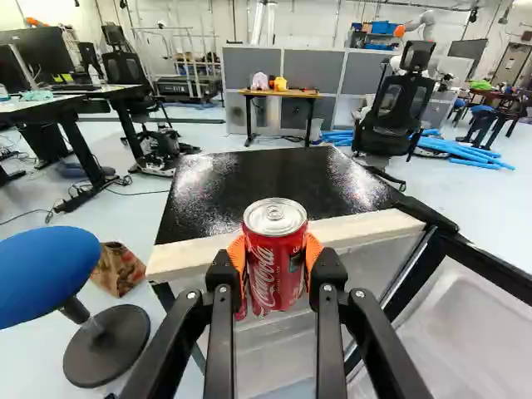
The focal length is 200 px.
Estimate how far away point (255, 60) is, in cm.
268.1
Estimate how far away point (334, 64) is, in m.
2.652
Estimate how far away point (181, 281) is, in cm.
26.3
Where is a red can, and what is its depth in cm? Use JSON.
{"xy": [275, 267], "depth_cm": 16.8}
